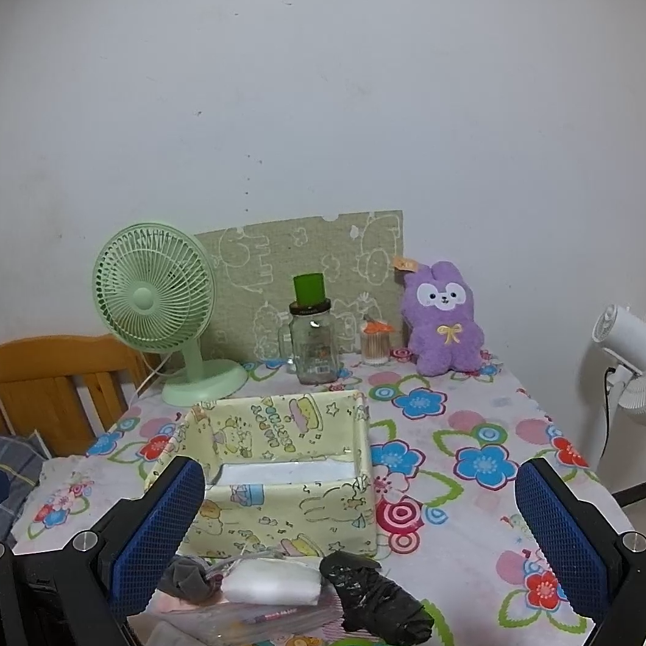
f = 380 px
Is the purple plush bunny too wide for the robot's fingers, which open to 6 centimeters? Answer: Yes
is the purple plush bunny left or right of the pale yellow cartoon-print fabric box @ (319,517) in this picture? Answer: right
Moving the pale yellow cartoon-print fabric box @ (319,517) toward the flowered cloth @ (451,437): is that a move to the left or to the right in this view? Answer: right
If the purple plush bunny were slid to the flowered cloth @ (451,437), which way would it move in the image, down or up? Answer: down
